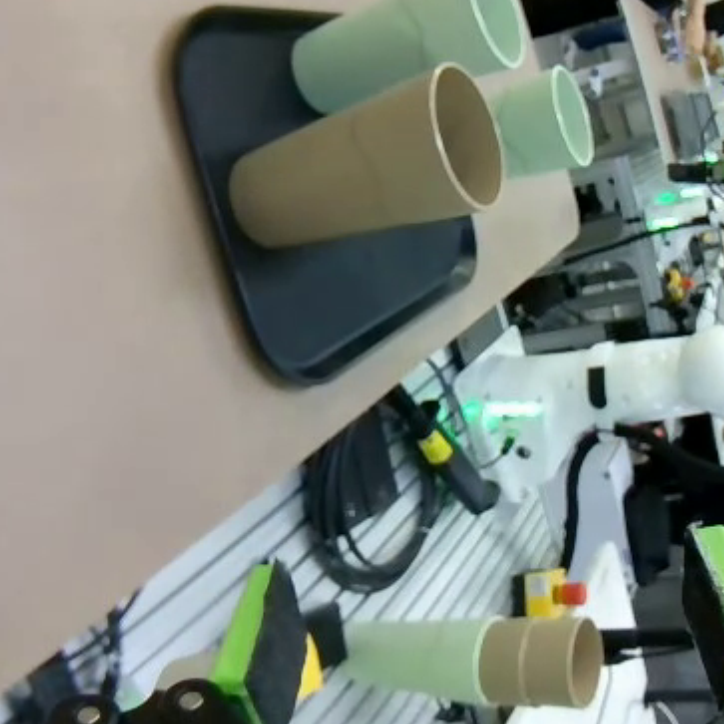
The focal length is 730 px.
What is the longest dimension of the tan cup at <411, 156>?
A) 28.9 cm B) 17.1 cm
B
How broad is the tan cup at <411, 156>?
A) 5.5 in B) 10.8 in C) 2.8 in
C
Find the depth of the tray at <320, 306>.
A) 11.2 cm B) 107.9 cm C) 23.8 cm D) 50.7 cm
D
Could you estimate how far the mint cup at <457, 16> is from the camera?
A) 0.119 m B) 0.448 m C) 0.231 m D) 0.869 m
B
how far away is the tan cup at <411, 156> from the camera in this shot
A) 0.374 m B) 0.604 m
A
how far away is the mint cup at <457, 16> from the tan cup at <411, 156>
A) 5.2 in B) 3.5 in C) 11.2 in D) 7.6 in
A
